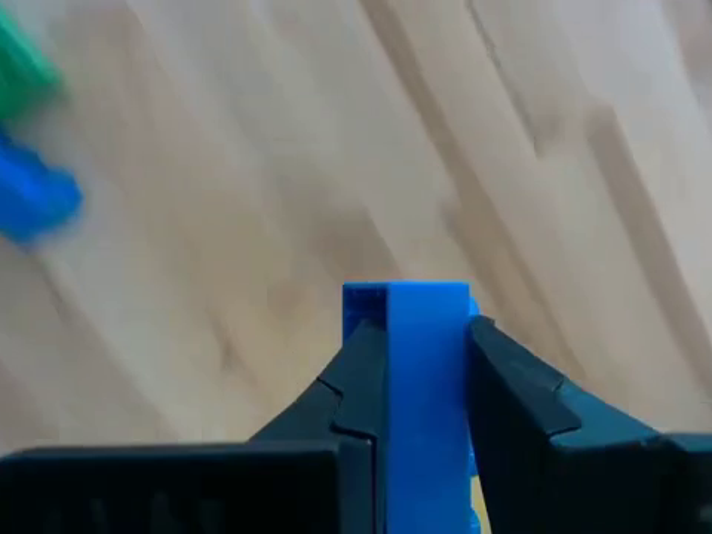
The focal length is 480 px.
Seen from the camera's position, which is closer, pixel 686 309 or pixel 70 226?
pixel 70 226

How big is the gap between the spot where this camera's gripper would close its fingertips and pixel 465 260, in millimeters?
134

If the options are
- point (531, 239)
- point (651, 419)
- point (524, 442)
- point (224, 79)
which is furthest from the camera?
point (651, 419)

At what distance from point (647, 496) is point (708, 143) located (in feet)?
0.860

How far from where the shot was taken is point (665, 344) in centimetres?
25.0

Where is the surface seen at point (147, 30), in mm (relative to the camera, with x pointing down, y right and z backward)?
(-102, -89, -211)

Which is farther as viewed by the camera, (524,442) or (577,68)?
(577,68)

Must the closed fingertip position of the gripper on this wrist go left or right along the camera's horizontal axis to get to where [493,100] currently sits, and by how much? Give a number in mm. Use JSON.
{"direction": "right", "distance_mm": 48}

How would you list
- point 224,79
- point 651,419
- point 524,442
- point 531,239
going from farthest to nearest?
point 651,419 > point 531,239 > point 224,79 > point 524,442

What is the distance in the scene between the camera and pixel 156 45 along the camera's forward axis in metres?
0.212

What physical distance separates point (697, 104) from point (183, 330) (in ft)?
0.911

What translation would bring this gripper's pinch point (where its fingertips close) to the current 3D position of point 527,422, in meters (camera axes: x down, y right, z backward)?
(0.004, 0.006, 0.042)

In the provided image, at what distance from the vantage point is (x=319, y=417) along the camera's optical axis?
0.065 m

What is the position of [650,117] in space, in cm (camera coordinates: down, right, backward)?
(-7.5, 14.8, -23.1)

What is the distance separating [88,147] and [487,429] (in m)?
0.209

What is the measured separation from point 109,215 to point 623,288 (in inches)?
9.97

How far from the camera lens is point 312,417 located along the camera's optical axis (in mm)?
65

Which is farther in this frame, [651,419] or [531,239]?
[651,419]

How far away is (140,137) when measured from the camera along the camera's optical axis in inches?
8.56

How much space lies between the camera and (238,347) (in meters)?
0.234

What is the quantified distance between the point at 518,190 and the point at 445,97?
5.7 cm

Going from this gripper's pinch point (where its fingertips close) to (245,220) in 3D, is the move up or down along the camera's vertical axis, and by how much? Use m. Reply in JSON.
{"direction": "up", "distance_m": 0.039}

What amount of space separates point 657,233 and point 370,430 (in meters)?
0.240

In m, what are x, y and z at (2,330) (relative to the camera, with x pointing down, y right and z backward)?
(0.028, -0.158, -0.226)

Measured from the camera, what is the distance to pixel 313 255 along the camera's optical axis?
0.755 feet

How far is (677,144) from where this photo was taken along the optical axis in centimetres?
23.4

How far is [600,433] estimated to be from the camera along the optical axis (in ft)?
0.194
